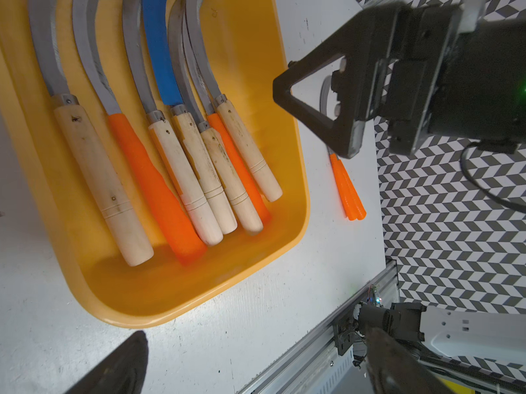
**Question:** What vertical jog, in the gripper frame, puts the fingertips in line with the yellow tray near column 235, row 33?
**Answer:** Up by 0.145 m

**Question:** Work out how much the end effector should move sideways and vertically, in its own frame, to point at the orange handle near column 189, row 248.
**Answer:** Left by 0.051 m, down by 0.049 m

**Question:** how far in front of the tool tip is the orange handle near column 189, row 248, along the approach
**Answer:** 0.120 m

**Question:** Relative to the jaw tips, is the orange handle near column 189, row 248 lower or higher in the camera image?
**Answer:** Higher

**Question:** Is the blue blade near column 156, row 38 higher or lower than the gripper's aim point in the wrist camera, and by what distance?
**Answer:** Up by 0.129 m

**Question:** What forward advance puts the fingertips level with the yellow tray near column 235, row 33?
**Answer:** 0.279 m

